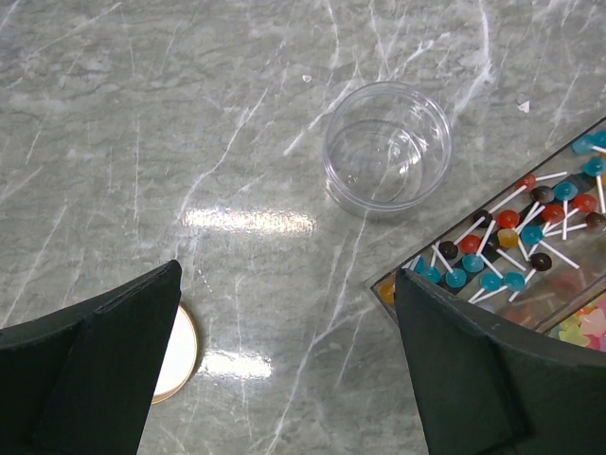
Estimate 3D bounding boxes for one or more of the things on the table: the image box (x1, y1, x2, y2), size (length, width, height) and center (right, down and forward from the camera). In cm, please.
- clear plastic cup: [324, 82, 453, 218]; [11.0, 9.7, 2.8]; [6.6, -6.3, 28.2] cm

